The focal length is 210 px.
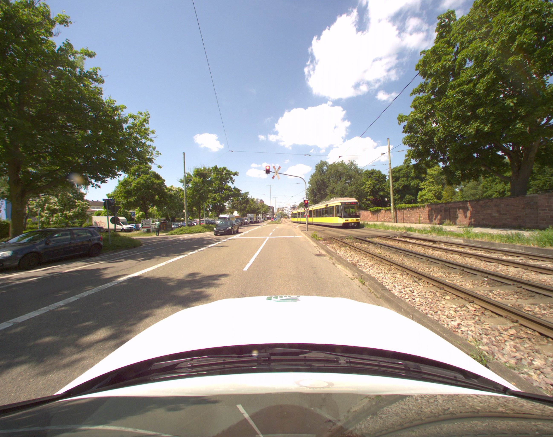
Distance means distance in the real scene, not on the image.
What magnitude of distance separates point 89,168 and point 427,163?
2538cm

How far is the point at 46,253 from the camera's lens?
8645 mm

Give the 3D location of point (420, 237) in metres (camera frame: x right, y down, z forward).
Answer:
(8.85, 1.15, 12.59)

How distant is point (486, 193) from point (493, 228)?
60.6m

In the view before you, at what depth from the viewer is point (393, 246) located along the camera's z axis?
32.1 feet

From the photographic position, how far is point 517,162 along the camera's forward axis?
1302 cm

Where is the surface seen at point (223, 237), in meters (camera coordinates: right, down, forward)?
(-4.24, 1.56, 16.82)

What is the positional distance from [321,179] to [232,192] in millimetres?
30934

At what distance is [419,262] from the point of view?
652 cm

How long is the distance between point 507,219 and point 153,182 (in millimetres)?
35107

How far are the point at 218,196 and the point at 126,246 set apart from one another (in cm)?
2446

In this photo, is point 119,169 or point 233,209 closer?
point 119,169

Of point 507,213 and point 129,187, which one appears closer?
point 507,213

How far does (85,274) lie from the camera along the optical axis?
20.8ft

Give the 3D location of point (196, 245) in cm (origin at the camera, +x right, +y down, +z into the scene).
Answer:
(-479, 159, 1258)

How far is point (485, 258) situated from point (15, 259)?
16114 mm

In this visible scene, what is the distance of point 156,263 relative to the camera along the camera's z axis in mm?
7271

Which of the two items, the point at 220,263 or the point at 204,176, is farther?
the point at 204,176

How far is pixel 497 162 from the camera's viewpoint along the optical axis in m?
15.5

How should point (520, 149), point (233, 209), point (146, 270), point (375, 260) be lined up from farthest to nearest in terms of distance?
point (233, 209) > point (520, 149) > point (375, 260) > point (146, 270)

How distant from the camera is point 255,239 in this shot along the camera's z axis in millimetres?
15088

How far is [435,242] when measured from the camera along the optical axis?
10.5m

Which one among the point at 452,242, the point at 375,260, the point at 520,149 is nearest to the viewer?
the point at 375,260
